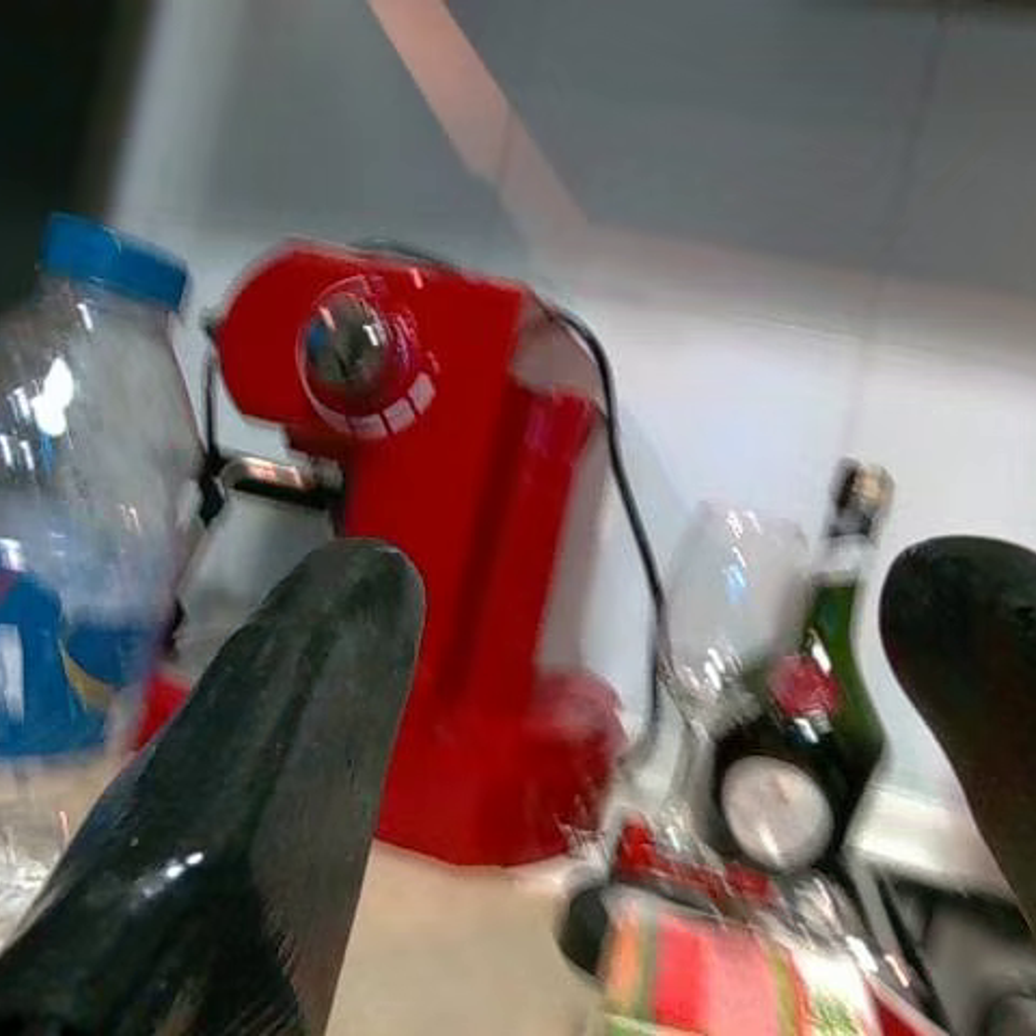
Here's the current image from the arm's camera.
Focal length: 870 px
Side to side, the width of the blue cap at [80, 249] is about 1.2 centimeters.
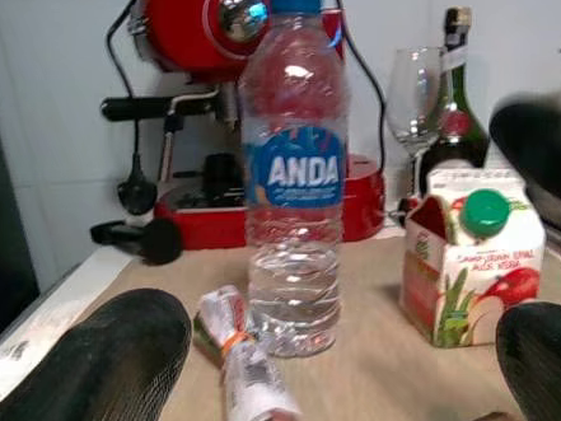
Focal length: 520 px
Side to side, the width of the carton at [466, 275] is about 8.8 centimeters.
